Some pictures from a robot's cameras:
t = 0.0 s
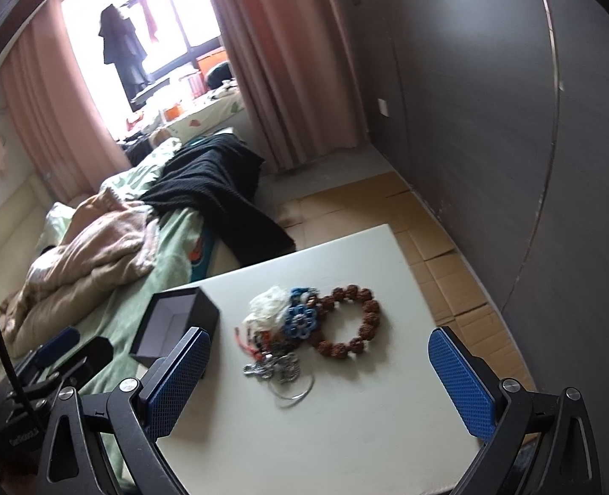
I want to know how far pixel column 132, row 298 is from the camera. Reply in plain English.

Looks like 19.1 in.

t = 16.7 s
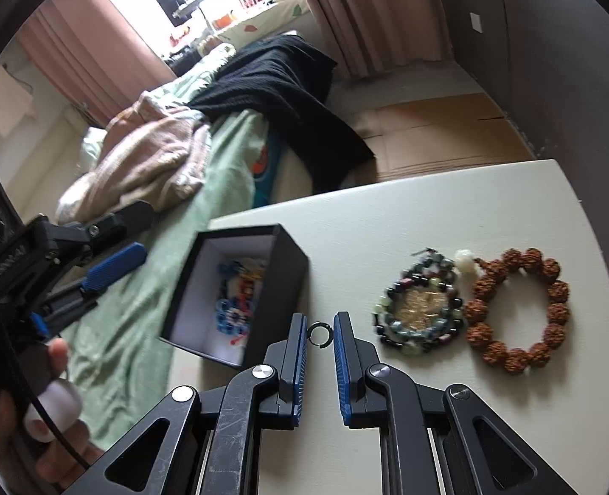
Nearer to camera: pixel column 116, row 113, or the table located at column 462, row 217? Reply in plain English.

It's the table located at column 462, row 217.

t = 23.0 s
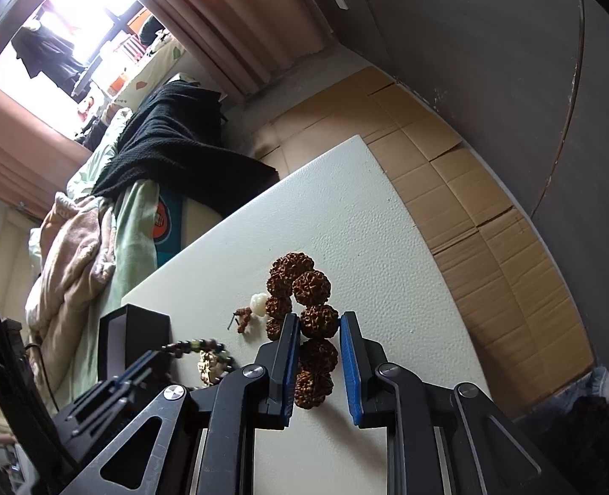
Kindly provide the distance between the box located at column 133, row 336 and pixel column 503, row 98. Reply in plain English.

Estimated: 28.0 in.

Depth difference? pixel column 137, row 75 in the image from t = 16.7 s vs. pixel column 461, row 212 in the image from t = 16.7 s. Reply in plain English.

It's 40.6 in deeper.

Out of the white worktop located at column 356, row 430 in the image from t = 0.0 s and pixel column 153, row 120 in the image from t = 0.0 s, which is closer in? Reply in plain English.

That's the white worktop located at column 356, row 430 in the image from t = 0.0 s.

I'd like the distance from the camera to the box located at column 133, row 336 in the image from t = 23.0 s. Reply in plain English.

It's 8.7 in away.

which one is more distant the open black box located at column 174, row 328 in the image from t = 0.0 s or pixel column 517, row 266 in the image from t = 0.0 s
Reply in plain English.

Pixel column 517, row 266 in the image from t = 0.0 s lies farther out.

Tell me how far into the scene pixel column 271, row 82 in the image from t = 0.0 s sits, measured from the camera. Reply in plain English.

About 51.0 in.

